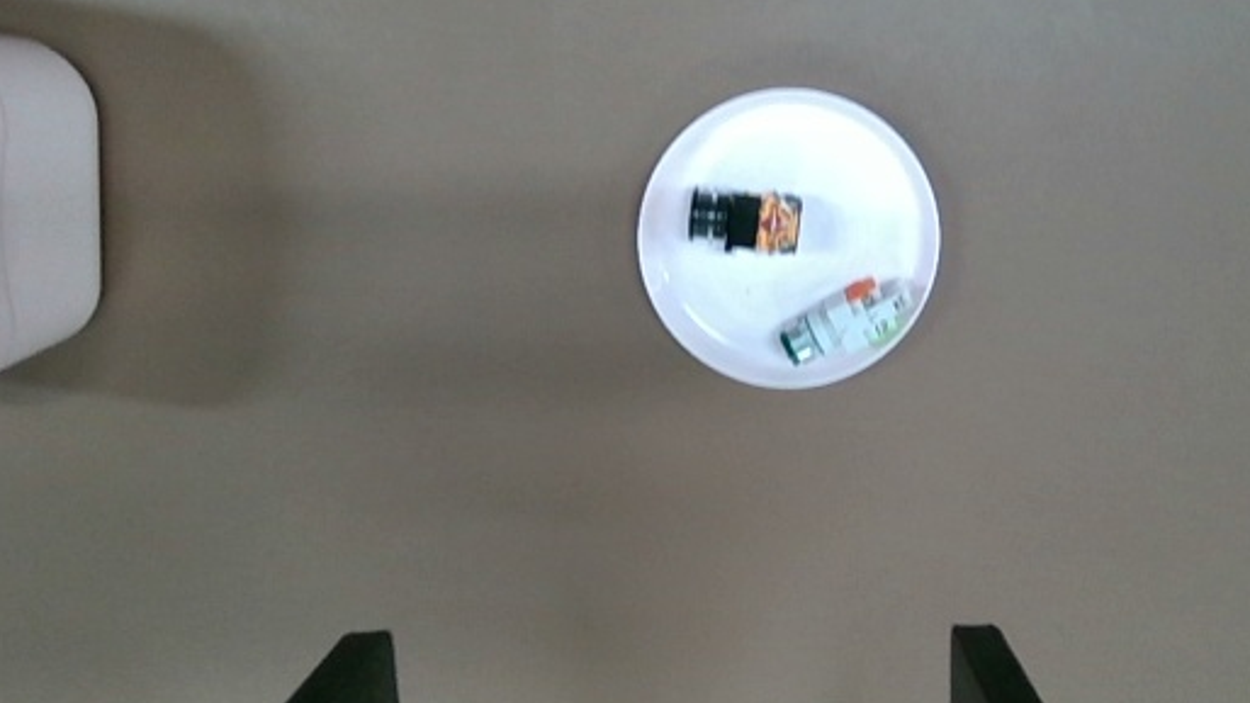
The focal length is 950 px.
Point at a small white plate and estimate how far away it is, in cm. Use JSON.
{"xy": [864, 178], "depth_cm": 57.6}
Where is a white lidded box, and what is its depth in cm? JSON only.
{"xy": [13, 215], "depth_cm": 51.7}
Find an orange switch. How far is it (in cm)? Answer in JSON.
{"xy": [742, 222], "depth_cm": 56.3}
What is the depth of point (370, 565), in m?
0.67
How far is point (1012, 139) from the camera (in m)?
0.57
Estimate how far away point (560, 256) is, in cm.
60.5
